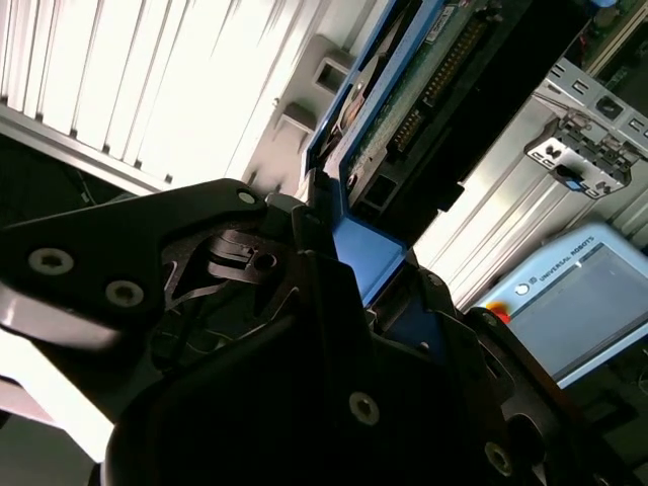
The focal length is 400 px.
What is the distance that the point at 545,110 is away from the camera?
44.2cm

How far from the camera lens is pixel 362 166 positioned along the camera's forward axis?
0.472ft

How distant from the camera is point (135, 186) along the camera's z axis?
19.75 inches

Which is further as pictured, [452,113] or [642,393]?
[642,393]

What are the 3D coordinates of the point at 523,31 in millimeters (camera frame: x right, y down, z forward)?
(53, -55, 104)

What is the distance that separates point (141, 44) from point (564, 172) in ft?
1.417

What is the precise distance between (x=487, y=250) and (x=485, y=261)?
1.8 centimetres

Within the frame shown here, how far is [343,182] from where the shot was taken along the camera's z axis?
0.491 ft

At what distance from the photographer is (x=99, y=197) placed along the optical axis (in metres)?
1.426

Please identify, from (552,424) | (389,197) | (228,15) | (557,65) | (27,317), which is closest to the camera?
(27,317)

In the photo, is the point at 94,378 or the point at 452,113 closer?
the point at 94,378

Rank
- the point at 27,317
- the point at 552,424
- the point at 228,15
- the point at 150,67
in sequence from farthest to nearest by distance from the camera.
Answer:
the point at 150,67, the point at 228,15, the point at 552,424, the point at 27,317

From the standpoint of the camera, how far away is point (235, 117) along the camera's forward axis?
0.454 meters

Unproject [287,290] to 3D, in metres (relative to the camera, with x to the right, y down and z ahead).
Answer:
(-0.009, 0.012, 0.098)

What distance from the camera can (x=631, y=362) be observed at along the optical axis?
1.677m

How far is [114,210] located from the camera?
3.26 inches

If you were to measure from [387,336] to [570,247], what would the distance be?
465 millimetres

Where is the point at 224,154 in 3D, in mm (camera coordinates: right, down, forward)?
(-117, -103, 477)

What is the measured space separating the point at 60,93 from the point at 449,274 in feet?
1.731

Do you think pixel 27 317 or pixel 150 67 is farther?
pixel 150 67

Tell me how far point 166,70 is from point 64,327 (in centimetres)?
43.6

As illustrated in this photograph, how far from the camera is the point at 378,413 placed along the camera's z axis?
0.068 metres

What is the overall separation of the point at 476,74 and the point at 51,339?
0.380 ft
